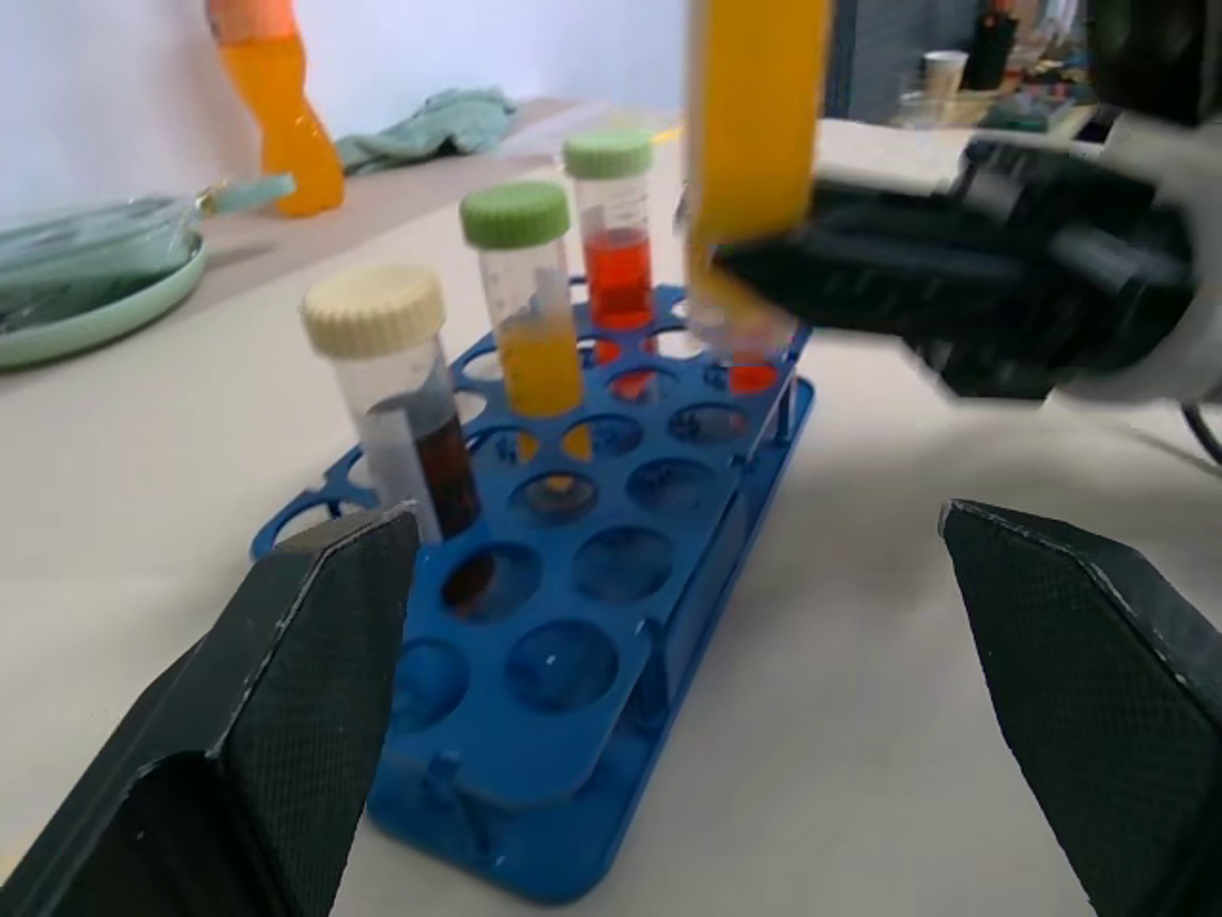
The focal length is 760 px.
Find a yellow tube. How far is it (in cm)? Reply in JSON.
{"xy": [757, 56], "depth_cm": 14.9}
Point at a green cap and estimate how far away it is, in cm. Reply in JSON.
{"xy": [520, 214], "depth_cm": 22.5}
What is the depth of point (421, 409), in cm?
19.7
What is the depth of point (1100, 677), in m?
0.070
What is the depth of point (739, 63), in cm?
15.0
